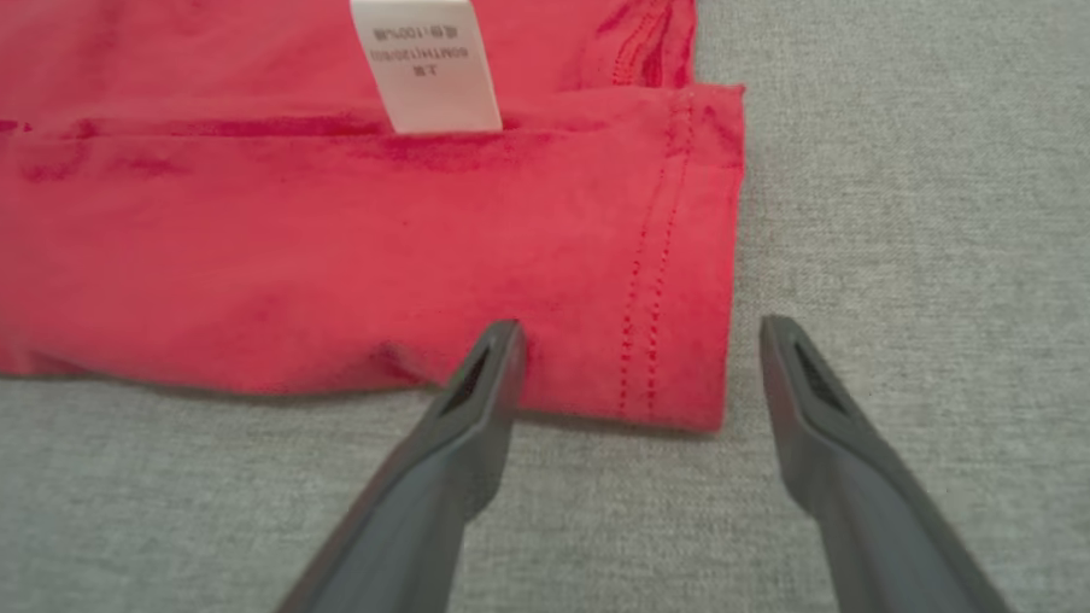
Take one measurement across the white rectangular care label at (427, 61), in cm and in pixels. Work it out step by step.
Physical size ≈ 2.6 cm
Endpoints: (373, 75), (484, 48)
Size in the image = sqrt((484 - 373)^2 + (75 - 48)^2) = 114 px
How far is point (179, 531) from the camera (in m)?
0.111
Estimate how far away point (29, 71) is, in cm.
20.7
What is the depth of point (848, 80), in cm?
17.6
